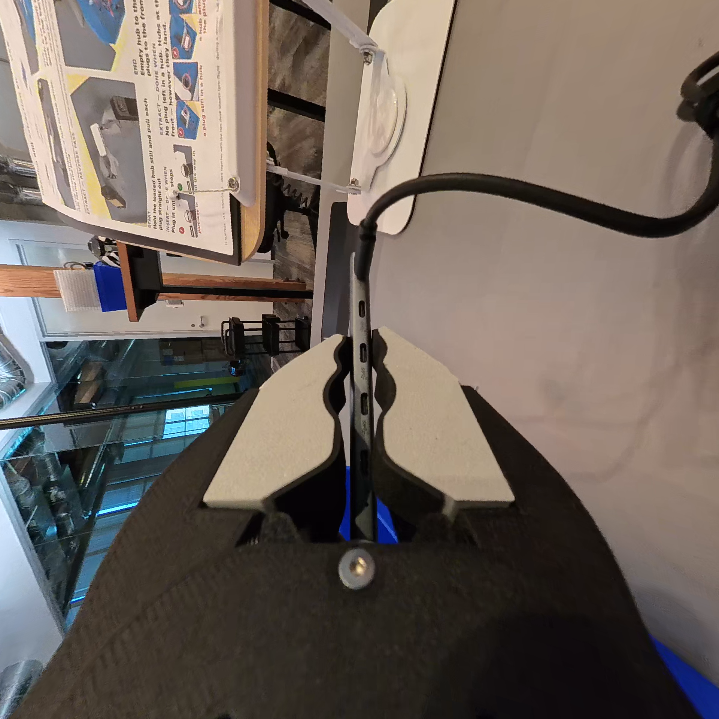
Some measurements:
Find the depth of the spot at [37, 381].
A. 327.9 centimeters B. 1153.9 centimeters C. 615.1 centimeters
A. 327.9 centimeters

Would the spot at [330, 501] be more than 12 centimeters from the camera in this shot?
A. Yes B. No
B. No

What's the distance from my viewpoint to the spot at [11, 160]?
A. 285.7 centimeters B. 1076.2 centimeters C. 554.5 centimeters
A. 285.7 centimeters

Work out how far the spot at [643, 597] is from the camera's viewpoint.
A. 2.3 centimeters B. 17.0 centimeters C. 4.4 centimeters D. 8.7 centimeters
B. 17.0 centimeters

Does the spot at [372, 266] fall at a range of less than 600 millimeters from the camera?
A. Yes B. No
A. Yes

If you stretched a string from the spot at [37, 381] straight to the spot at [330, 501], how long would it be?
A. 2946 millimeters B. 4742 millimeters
B. 4742 millimeters

